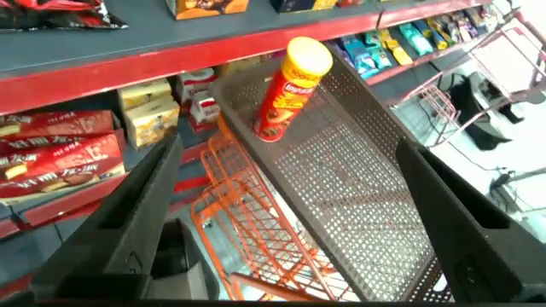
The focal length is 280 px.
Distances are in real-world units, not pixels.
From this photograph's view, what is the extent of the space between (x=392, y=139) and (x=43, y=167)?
29.15 inches

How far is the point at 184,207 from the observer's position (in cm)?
114.6

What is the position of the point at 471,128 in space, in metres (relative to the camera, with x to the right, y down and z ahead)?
(1.557, -0.195, 2.129)

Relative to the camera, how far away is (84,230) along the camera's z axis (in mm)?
74

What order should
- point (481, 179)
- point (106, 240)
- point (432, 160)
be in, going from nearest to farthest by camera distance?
1. point (106, 240)
2. point (432, 160)
3. point (481, 179)

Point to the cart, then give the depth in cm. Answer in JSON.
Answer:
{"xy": [367, 188], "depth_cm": 61.3}

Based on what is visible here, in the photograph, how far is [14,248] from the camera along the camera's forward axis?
2.836 ft

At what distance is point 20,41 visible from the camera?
33.7 cm

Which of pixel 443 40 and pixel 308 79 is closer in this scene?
pixel 308 79

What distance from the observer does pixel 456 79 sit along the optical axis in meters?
2.293

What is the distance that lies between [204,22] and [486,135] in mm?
2374

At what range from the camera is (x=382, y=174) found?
0.646 meters

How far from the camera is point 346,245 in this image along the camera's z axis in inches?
20.92

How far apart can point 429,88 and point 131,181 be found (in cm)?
244.5

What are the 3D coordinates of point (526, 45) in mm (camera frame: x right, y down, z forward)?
(1455, -609, 1563)

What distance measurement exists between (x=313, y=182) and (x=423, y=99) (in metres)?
2.056

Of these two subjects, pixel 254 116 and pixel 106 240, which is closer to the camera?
pixel 106 240

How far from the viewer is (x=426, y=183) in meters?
0.099
